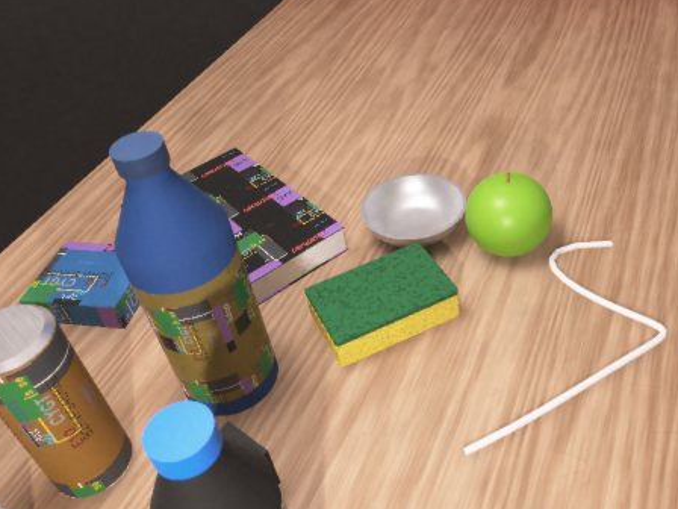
- the box at (85, 287) depth: 0.608 m
- farther from camera (the bowl at (413, 209) vs the can at (46, 399)): The bowl
- depth of the bottle at (191, 281): 0.434 m
